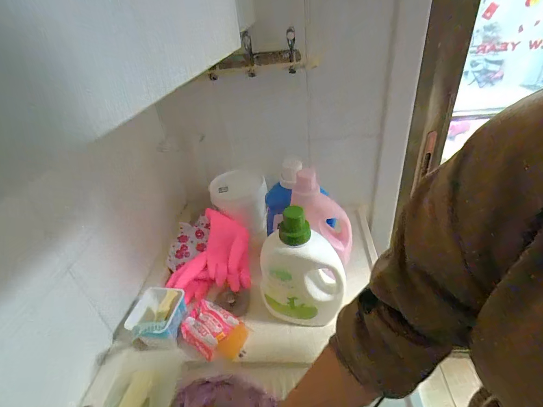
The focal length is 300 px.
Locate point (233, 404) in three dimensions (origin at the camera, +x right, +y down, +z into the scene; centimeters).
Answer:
(-6.9, 36.3, 53.4)

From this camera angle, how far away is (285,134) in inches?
37.06

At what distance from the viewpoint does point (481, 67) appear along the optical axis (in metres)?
0.782

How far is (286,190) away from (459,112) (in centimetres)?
56.5

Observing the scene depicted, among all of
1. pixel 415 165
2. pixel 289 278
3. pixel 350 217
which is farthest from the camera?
pixel 350 217

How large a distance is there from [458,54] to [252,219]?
65.6cm

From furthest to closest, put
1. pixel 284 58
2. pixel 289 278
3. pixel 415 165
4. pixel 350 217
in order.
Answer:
pixel 350 217 → pixel 415 165 → pixel 284 58 → pixel 289 278

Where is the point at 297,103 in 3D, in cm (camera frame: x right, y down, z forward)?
(7.6, -29.0, 85.9)

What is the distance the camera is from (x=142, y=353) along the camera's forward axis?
606mm

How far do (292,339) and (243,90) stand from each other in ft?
1.980

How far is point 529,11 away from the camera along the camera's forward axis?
70.4 centimetres

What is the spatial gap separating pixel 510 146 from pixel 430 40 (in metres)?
0.605

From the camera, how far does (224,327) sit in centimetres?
61.7

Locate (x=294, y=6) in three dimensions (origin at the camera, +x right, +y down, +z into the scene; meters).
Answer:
(0.052, -0.451, 0.675)

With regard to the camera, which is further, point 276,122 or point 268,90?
point 276,122

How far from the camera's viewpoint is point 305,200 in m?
0.624

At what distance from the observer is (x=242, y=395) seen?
1.787ft

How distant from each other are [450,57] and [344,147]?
33.1 centimetres

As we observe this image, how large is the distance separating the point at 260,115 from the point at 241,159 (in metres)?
0.165

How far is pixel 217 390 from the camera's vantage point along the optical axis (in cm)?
55.6

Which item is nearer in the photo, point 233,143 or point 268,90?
point 268,90

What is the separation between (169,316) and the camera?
600mm

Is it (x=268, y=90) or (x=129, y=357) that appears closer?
(x=129, y=357)
